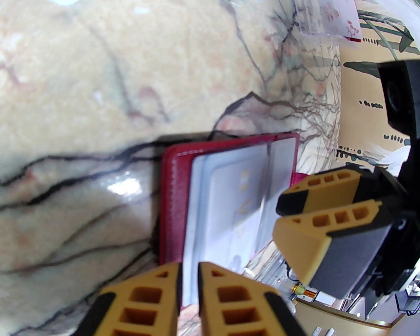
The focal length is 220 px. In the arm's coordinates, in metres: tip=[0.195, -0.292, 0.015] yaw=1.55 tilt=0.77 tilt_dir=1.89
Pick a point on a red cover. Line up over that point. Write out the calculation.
Red cover: at (172, 203)
Spot straight below the gripper: (174, 259)
Error right in the picture: about -0.002 m
Error up in the picture: about 0.030 m
Picture right, in the arm's axes = (cos(yaw), sin(yaw)) = (cos(1.55), sin(1.55)) = (0.021, 1.000)
Picture up, in the arm's axes = (-sin(yaw), cos(yaw)) = (-1.000, 0.021)
Move = error right * picture right + error up * picture up = -0.002 * (0.021, 1.000) + 0.030 * (-1.000, 0.021) = (-0.030, -0.001) m
Target = tip + move = (0.195, -0.292) + (-0.030, -0.001) = (0.165, -0.293) m
Distance to move = sqrt((-0.030)^2 + (-0.001)^2) = 0.030 m
Lined up before moving (within 0.02 m)? 0.030 >= 0.02, so no
